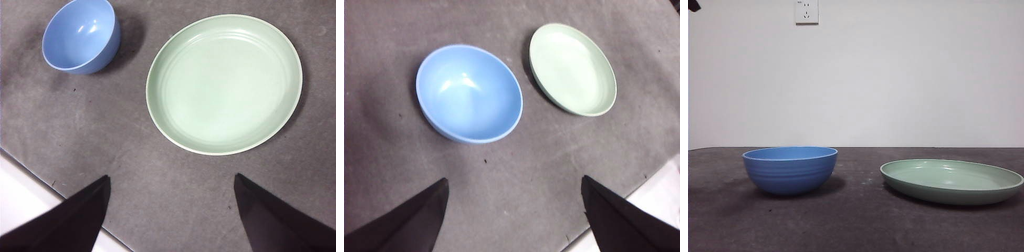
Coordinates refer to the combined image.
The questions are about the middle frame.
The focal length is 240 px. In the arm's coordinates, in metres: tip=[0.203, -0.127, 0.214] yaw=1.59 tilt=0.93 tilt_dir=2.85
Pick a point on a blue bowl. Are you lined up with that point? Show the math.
Blue bowl: pixel (469, 92)
Going straight down, the gripper lands at: (452, 226)
Offset right in the picture ≈ -0.003 m
Offset up in the picture ≈ 0.180 m
Picture right, in the arm's axes = (cos(yaw), sin(yaw)) = (cos(1.59), sin(1.59)) = (-0.019, 1.000)
Picture up, in the arm's axes = (-sin(yaw), cos(yaw)) = (-1.000, -0.019)
Move = offset right × picture right + offset up × picture up = -0.003 × (-0.019, 1.000) + 0.180 × (-1.000, -0.019) = (-0.180, -0.006) m
Goal = tip + move = (0.203, -0.127) + (-0.180, -0.006) = (0.023, -0.133) m
Length of the move = √((-0.180)² + (-0.006)²) = 0.180 m
Lined up (within 0.02 m)? 0.180 ≥ 0.02, so no
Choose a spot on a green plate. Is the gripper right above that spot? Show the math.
Green plate: pixel (572, 67)
Going straight down, the gripper lands at: (452, 226)
Offset right in the picture ≈ 0.200 m
Offset up in the picture ≈ 0.307 m
Picture right, in the arm's axes = (cos(yaw), sin(yaw)) = (cos(1.59), sin(1.59)) = (-0.019, 1.000)
Picture up, in the arm's axes = (-sin(yaw), cos(yaw)) = (-1.000, -0.019)
Move = offset right × picture right + offset up × picture up = 0.200 × (-0.019, 1.000) + 0.307 × (-1.000, -0.019) = (-0.311, 0.194) m
Goal = tip + move = (0.203, -0.127) + (-0.311, 0.194) = (-0.108, 0.067) m
Length of the move = √((-0.311)² + 0.194²) = 0.367 m
Lined up (within 0.02 m)? 0.367 ≥ 0.02, so no
